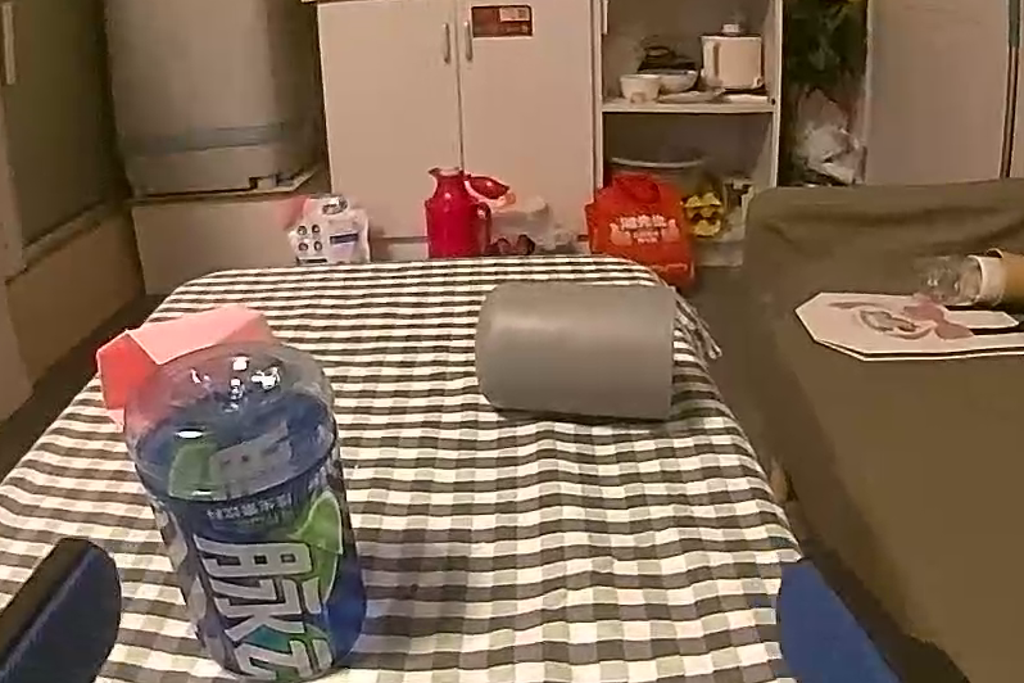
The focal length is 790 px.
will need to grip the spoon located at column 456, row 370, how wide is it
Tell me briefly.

The camera can't see the spoon from here.

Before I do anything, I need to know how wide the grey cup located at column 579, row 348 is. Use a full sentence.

In reality, the grey cup located at column 579, row 348 is 70 mm wide.

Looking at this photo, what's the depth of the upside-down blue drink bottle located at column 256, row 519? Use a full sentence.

Relative to the camera, the upside-down blue drink bottle located at column 256, row 519 sits at a depth of 235 mm.

